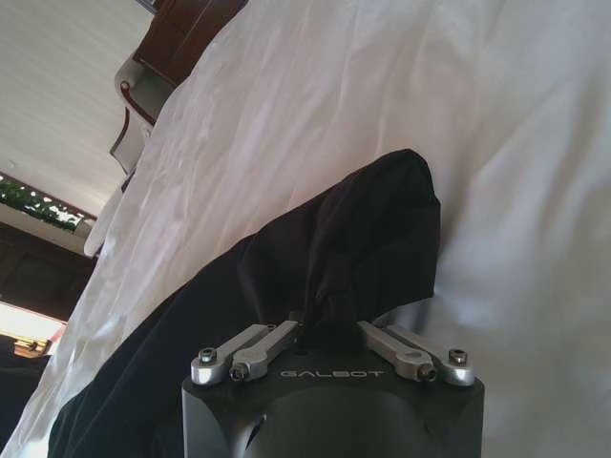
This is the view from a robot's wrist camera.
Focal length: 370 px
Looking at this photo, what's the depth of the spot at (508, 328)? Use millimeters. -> ~153 millimeters
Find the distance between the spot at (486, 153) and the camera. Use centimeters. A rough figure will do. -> ~20 centimeters
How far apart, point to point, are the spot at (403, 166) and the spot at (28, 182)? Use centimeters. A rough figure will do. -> ~477 centimeters
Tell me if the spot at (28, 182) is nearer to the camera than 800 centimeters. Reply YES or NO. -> YES
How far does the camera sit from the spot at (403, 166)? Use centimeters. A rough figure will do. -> ~20 centimeters
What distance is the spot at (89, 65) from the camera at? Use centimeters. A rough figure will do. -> ~320 centimeters
